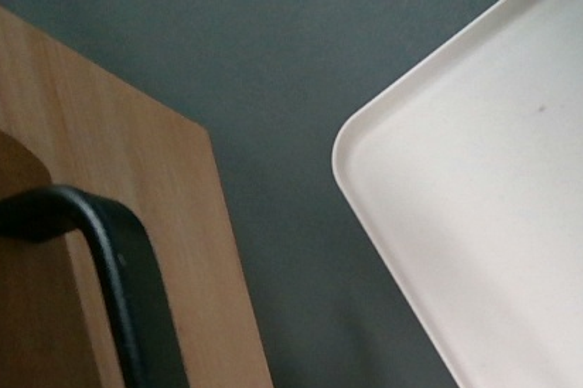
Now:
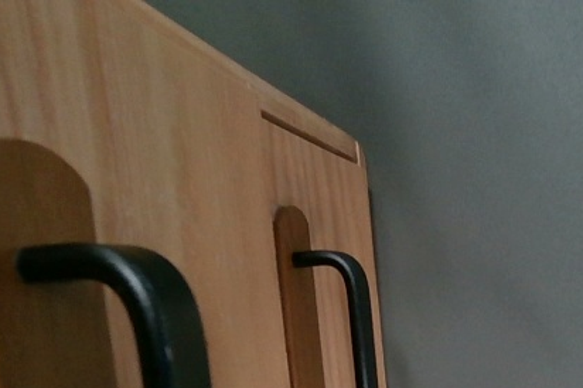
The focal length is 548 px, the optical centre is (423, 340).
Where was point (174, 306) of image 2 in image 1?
on the gripper
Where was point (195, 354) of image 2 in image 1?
on the gripper
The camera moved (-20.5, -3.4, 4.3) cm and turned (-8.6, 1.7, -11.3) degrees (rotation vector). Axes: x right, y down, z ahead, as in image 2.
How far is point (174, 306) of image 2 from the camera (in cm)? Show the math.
Match in image 1: it moves with the camera, so can't triangulate
Depth ≈ 11.2 cm
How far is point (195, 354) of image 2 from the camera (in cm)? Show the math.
Match in image 1: it moves with the camera, so can't triangulate
Depth ≈ 11.5 cm
